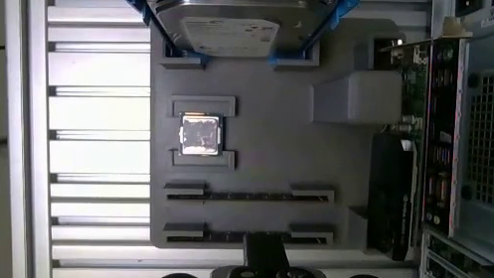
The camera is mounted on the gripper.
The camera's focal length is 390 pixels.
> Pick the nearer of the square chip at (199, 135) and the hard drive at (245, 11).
The hard drive is nearer.
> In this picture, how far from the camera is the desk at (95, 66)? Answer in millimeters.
The depth is 350 mm.
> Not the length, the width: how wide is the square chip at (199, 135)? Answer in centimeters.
roughly 3.5 cm
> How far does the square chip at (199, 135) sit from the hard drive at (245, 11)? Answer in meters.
That's roughly 0.145 m.
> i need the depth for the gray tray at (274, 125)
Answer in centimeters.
34.6 cm or so.
